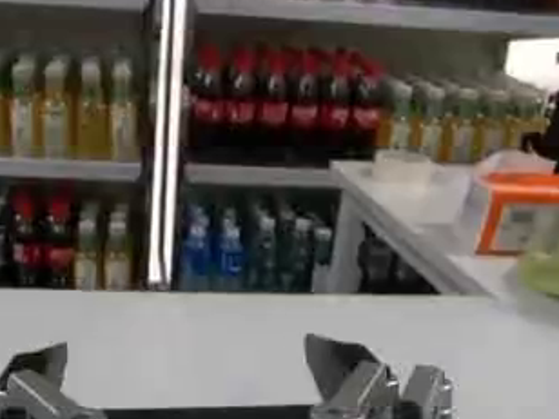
- What's the as-the-crow-flies distance from the surface at (86, 316) to the surface at (489, 389)? [metres]
= 0.34
- Is the surface at (470, 49) more remote from the camera than the surface at (293, 167)?
= yes
- Given the surface at (489, 389) and the surface at (115, 31), return the one farther from the camera.
= surface at (115, 31)
- Estimate the camera's range to the surface at (86, 316). [metres]
= 0.52
- What's the distance from my viewpoint to the surface at (280, 78)? [metres]
= 1.33
- The surface at (470, 49) to the surface at (293, 167), how far? [metres]
= 0.72
- how far between the surface at (280, 78) and the surface at (302, 167)
[metres]
= 0.20
- How far is the surface at (302, 167) from where the picture was taken? [metres]
= 1.37
